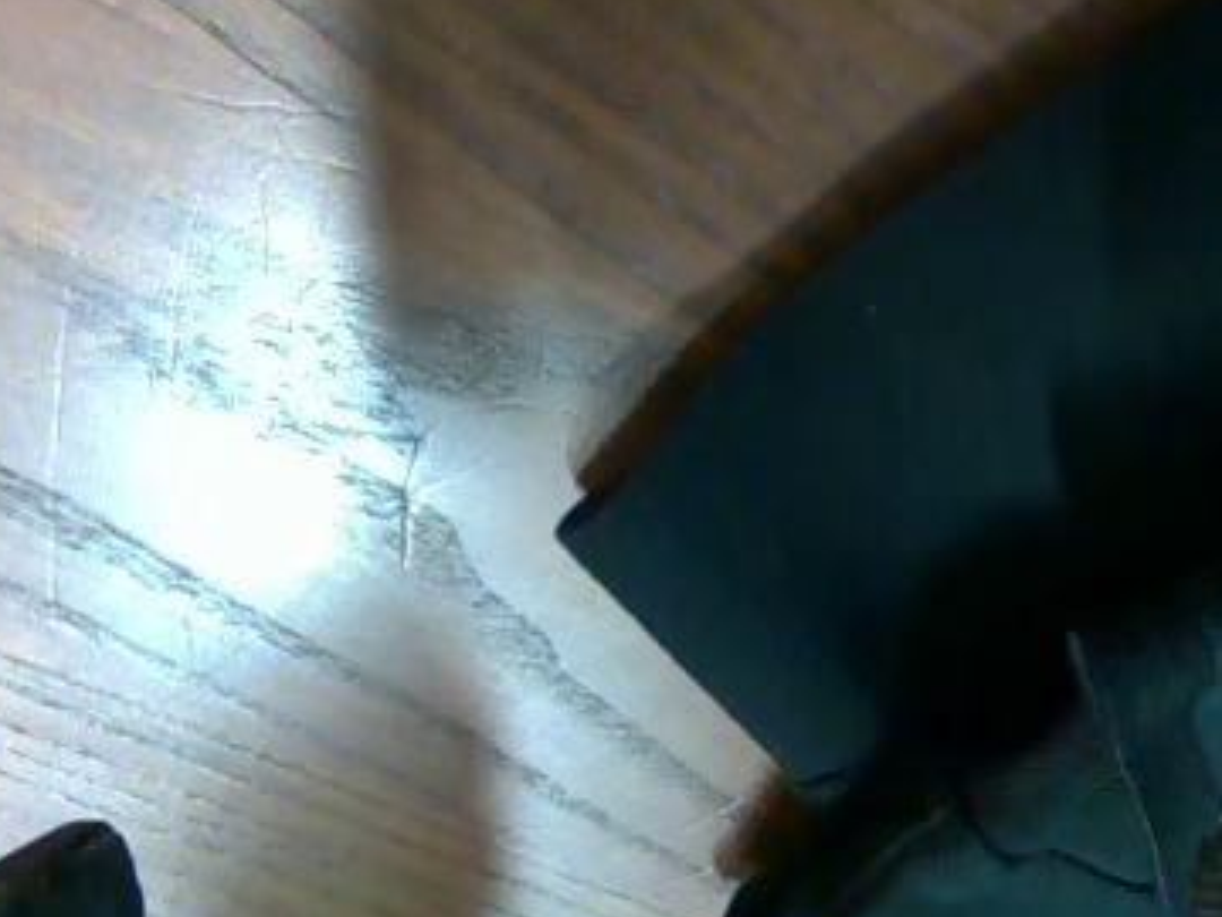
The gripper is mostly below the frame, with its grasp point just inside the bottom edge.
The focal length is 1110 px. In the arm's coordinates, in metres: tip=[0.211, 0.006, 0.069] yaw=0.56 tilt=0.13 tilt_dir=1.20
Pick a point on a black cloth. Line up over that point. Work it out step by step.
Black cloth: pixel (1189, 504)
Going straight down, the gripper lands at: (606, 499)
Error right in the image ≈ 0.092 m
Error up in the image ≈ 0.000 m
Image right, in the arm's axes = (cos(yaw), sin(yaw)) = (cos(0.56), sin(0.56)) = (0.847, 0.531)
Image up, in the arm's axes = (-sin(yaw), cos(yaw)) = (-0.531, 0.847)
Move = error right · image right + error up · image up = 0.092 · (0.847, 0.531) + 0.000 · (-0.531, 0.847) = (0.078, 0.049) m
New position = tip + move = (0.211, 0.006) + (0.078, 0.049) = (0.289, 0.055) m
Length of the move = √(0.078² + 0.049²) = 0.092 m
Already lined up (within 0.02 m)? 0.092 ≥ 0.02, so no
